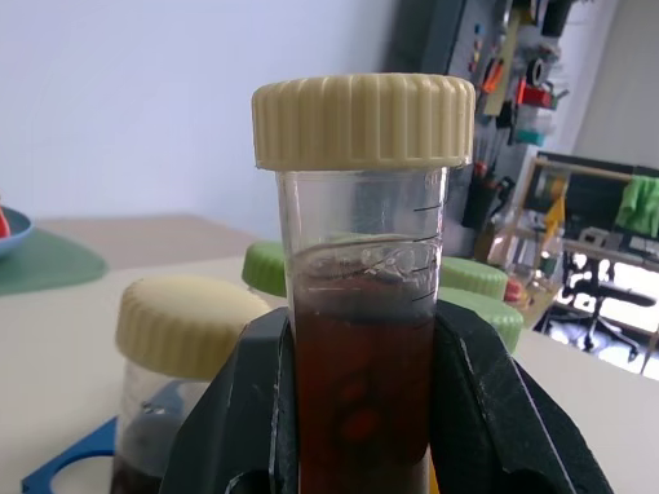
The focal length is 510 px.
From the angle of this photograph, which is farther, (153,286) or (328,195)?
(153,286)

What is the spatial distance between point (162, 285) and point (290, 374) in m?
0.056

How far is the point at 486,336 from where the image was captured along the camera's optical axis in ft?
0.254

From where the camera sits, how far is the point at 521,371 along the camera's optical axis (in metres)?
0.070

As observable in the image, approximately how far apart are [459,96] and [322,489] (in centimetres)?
6.5

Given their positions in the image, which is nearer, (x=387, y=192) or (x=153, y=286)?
(x=387, y=192)

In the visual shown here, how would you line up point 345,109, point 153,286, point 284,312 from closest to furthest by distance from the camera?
1. point 345,109
2. point 284,312
3. point 153,286

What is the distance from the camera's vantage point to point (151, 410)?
4.48 inches

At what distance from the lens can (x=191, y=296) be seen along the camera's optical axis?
119mm

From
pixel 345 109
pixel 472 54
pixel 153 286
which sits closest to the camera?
pixel 345 109

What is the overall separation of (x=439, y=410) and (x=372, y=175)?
0.123ft

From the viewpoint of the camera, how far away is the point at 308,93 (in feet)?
0.228

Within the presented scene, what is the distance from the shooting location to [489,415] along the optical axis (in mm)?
63

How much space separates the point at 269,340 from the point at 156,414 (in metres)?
0.052

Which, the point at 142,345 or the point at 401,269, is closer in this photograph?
the point at 401,269

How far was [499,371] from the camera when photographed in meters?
0.070

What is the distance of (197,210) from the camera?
0.864m

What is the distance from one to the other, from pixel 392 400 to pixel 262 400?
0.074 feet

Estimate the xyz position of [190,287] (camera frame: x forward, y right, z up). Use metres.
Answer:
(0.124, -0.034, -0.010)

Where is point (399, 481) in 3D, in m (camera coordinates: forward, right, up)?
(0.081, 0.011, -0.038)

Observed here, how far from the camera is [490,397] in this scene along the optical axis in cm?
6.5

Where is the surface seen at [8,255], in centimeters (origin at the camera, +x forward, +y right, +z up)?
(46.2, -30.0, -0.8)
